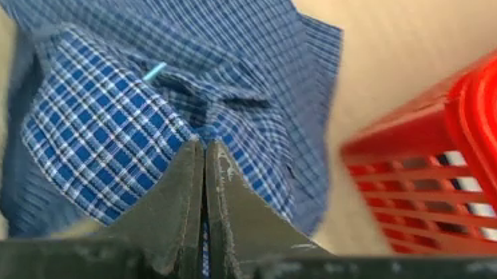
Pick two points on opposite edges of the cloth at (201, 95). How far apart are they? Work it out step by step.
True span ≈ 26.7 cm
Edge pixels: (8, 97), (330, 94)
Span in pixels = sqrt((330 - 8)^2 + (97 - 94)^2) = 322 px
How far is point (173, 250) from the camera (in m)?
0.075
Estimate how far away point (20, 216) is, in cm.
38.7
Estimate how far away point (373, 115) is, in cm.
47.5
